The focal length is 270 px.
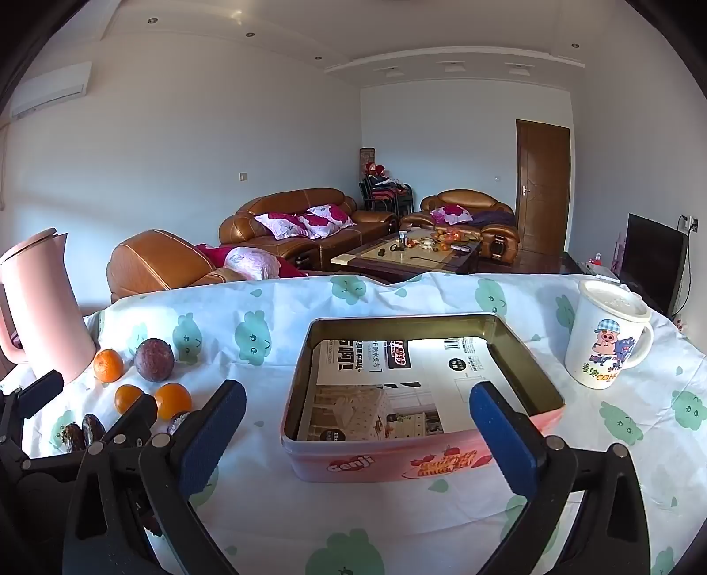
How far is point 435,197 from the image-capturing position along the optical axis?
144.12 inches

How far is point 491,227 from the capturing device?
291.6 cm

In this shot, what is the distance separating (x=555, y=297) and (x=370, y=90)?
5.000 metres

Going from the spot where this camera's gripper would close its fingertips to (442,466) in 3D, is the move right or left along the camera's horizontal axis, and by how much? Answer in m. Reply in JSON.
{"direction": "right", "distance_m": 0.056}

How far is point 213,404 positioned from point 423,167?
14.873ft

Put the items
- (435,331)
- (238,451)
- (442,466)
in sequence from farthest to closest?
(435,331)
(238,451)
(442,466)

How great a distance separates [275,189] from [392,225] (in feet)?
5.308

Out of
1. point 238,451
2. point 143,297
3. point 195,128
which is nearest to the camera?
point 238,451

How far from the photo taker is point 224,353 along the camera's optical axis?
0.287m

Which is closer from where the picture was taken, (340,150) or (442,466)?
(442,466)

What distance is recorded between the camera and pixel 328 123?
3.336m

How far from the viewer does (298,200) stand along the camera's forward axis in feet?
9.490

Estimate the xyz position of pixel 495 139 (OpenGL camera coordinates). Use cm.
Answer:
(210.8, 251.2, -317.5)

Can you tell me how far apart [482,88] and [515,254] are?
275.3 cm

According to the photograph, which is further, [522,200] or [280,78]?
[522,200]

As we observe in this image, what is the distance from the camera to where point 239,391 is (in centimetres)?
9.8

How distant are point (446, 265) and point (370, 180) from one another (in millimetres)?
2922

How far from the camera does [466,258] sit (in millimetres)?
1738

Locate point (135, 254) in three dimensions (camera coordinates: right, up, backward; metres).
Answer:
(-1.018, 0.231, -0.930)

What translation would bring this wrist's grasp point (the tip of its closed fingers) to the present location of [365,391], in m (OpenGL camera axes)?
(0.007, -0.043, -0.111)

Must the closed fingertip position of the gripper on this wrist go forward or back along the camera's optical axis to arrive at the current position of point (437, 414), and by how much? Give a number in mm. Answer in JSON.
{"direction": "forward", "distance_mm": 78}

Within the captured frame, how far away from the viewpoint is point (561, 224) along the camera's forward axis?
3.200m

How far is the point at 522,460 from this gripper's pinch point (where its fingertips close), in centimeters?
8.5

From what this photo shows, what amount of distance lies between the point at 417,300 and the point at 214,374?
0.240m

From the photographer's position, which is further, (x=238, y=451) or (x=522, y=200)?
(x=522, y=200)

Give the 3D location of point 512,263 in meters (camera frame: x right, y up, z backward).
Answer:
(1.958, 0.518, -2.976)

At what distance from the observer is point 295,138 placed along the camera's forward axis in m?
2.922
